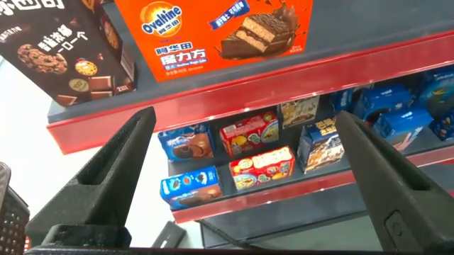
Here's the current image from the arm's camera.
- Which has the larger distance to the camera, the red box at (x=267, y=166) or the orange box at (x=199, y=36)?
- The red box, I'd say.
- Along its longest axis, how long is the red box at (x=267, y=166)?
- That's around 15.3 cm.
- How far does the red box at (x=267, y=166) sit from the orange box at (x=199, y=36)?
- Approximately 38.9 cm.
